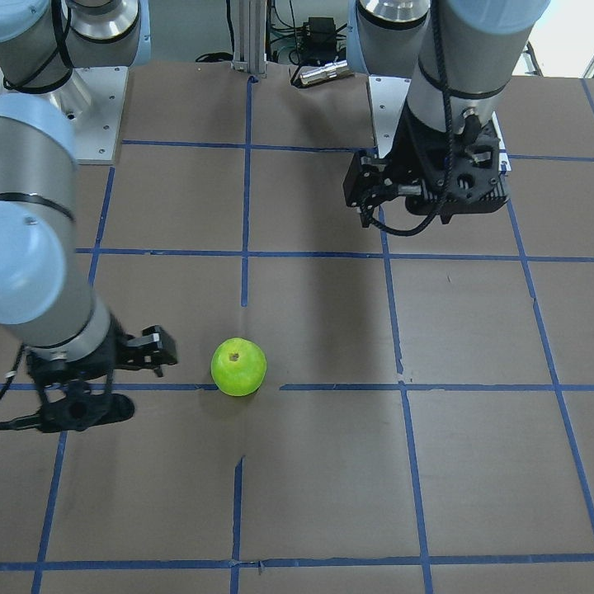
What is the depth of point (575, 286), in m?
0.972
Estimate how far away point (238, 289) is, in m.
0.936
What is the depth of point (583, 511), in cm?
78.6
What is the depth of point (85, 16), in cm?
86.7
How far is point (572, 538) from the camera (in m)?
0.767
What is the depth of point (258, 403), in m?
0.837
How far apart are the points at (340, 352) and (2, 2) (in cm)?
75.7
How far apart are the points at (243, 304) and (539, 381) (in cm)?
47.0
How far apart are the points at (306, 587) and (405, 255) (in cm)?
54.3
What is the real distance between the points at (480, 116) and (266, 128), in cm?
70.2
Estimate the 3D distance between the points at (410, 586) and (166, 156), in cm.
81.5
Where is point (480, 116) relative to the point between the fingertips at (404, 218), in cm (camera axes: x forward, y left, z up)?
-18.5, -2.5, 5.6
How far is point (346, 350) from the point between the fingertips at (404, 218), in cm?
29.3
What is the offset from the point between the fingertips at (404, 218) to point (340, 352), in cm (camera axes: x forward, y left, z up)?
23.3, 5.3, -17.4
